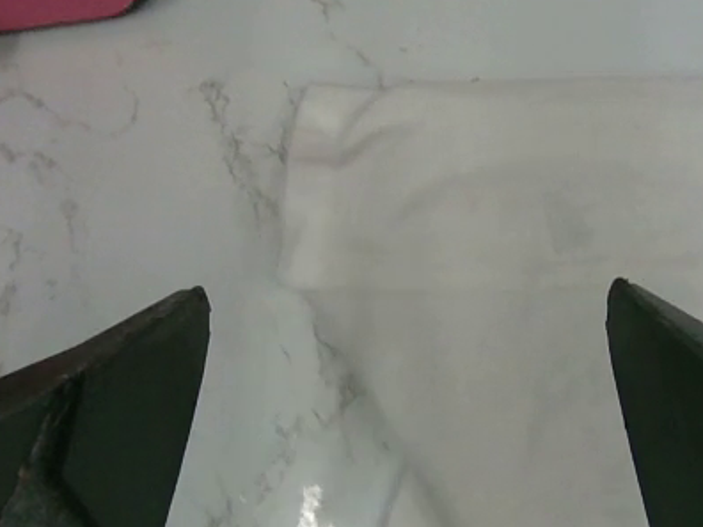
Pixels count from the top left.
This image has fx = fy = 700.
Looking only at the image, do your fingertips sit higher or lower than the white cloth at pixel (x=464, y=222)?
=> lower
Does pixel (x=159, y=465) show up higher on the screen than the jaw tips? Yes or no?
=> no
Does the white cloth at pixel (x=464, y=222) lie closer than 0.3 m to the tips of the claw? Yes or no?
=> yes
